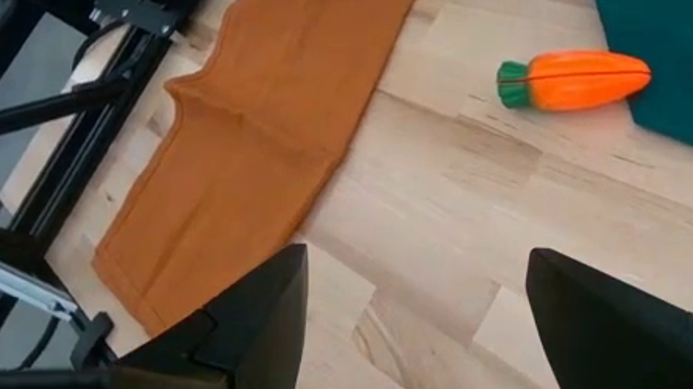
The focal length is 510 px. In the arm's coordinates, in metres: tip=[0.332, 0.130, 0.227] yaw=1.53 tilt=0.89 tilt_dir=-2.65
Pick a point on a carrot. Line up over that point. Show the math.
Carrot: pixel (579, 82)
Spot straight below the gripper: (597, 341)
Error right in the image ≈ 0.017 m (as if seen from straight overhead; perspective puts the point's pixel left of the landing spot)
Error up in the image ≈ 0.152 m
Image right, in the arm's axes = (cos(yaw), sin(yaw)) = (cos(1.53), sin(1.53)) = (0.041, 0.999)
Image up, in the arm's axes = (-sin(yaw), cos(yaw)) = (-0.999, 0.041)
Move = error right × image right + error up × image up = 0.017 × (0.041, 0.999) + 0.152 × (-0.999, 0.041) = (-0.151, 0.023) m
Target = tip + move = (0.332, 0.130) + (-0.151, 0.023) = (0.181, 0.153) m
Length of the move = √((-0.151)² + 0.023²) = 0.153 m
Lined up before the move (within 0.02 m)? 0.153 ≥ 0.02, so no
